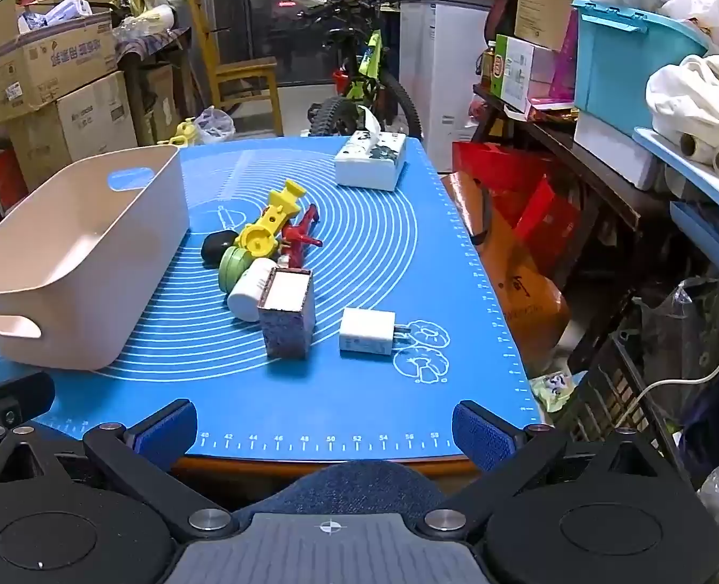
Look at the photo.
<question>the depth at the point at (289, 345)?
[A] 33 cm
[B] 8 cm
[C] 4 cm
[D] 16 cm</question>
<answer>[A] 33 cm</answer>
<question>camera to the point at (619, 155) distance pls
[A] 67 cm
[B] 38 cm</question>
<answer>[A] 67 cm</answer>
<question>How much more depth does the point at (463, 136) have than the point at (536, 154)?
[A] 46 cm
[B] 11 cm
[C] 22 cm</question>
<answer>[A] 46 cm</answer>
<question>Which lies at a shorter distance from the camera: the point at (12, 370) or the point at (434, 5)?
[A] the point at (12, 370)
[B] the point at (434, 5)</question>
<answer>[A] the point at (12, 370)</answer>
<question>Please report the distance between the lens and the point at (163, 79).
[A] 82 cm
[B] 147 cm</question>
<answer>[B] 147 cm</answer>
